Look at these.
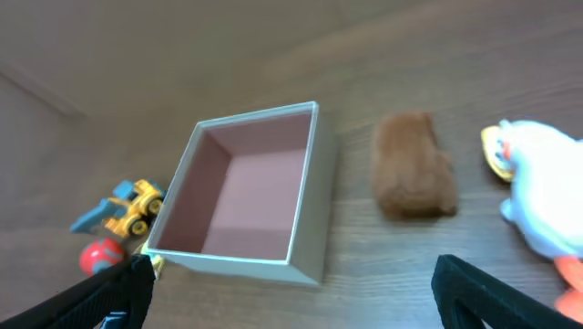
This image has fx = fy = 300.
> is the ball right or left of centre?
left
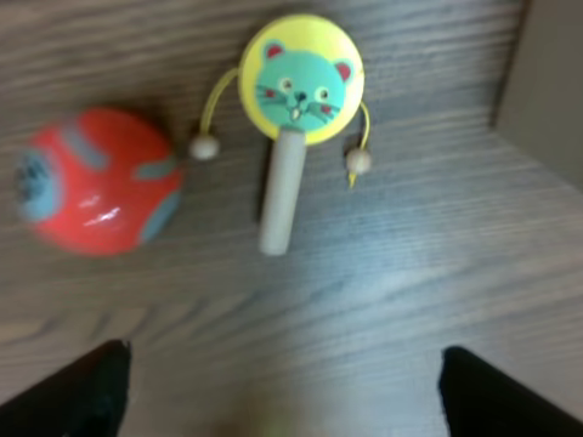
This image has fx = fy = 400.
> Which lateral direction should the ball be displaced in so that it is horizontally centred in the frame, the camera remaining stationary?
right
